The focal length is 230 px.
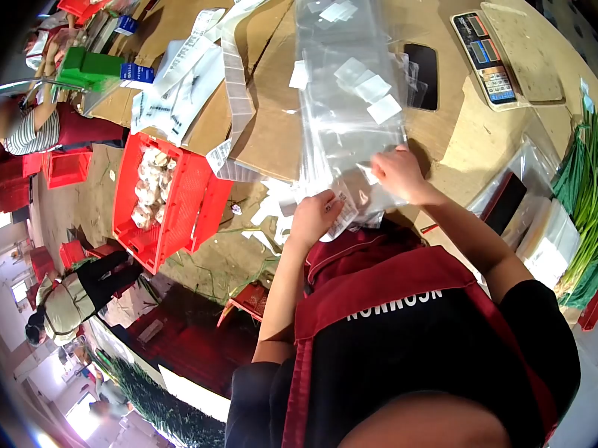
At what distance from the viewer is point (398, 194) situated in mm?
387

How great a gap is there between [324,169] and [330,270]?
212mm

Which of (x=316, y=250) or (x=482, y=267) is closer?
(x=482, y=267)

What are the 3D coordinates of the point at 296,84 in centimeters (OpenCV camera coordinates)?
(-1.3, -31.0, 44.1)

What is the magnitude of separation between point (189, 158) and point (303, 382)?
93.8cm

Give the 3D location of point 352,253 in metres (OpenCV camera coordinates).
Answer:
(0.108, 0.060, 0.451)

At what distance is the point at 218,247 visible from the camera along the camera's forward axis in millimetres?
1649

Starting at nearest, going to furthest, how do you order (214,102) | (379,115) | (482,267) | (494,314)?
1. (494,314)
2. (482,267)
3. (379,115)
4. (214,102)

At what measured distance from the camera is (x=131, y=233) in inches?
42.73

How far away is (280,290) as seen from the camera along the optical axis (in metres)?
0.381

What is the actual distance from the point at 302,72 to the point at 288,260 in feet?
1.306

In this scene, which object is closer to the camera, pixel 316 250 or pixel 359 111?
pixel 359 111

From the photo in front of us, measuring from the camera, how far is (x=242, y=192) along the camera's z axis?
4.895 ft

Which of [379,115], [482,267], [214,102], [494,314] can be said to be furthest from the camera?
[214,102]

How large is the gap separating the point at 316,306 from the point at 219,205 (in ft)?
4.248

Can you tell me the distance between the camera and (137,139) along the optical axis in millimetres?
870

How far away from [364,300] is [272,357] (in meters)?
0.186

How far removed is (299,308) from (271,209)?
1145 millimetres

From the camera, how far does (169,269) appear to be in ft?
6.006

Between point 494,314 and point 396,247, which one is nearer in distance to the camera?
point 494,314

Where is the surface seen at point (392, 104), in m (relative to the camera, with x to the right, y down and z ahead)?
(0.178, -0.236, 0.379)

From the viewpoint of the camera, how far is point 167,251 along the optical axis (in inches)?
40.67

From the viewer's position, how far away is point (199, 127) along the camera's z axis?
515 millimetres
